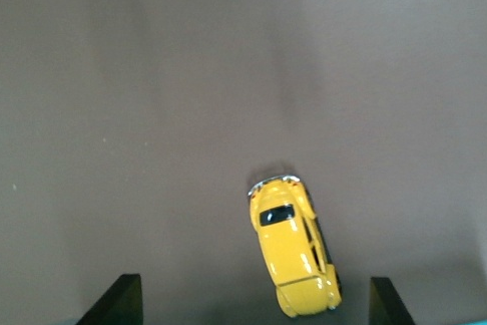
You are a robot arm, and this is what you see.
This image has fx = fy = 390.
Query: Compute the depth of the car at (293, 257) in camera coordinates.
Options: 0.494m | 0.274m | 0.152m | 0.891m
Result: 0.274m
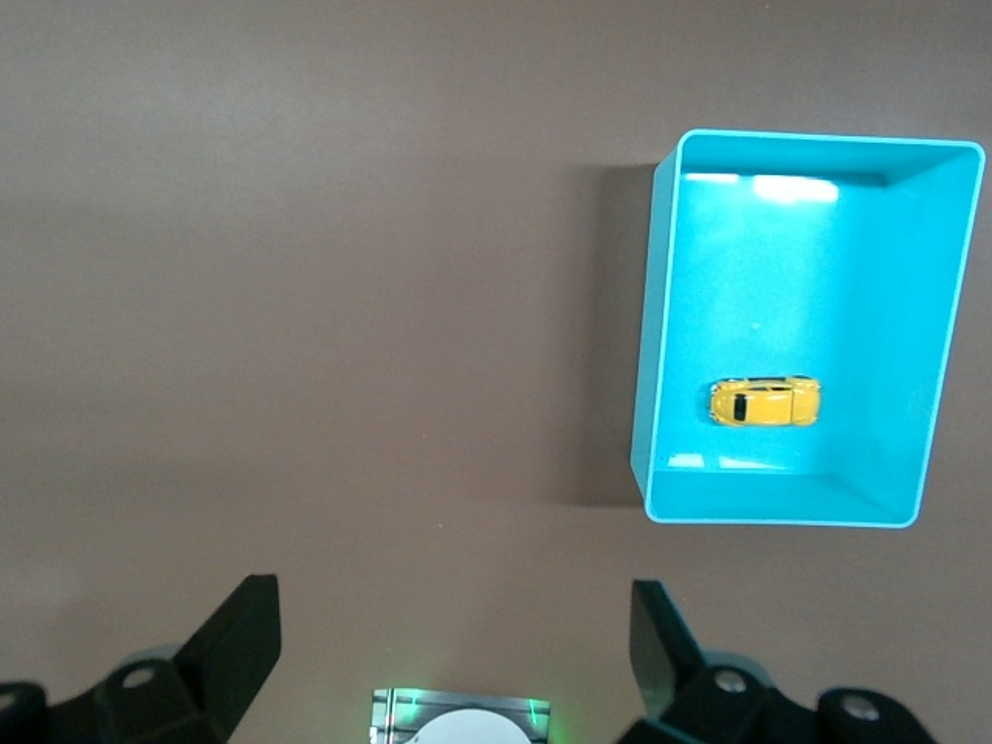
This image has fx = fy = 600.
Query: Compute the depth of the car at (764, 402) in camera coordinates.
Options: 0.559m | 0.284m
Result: 0.559m
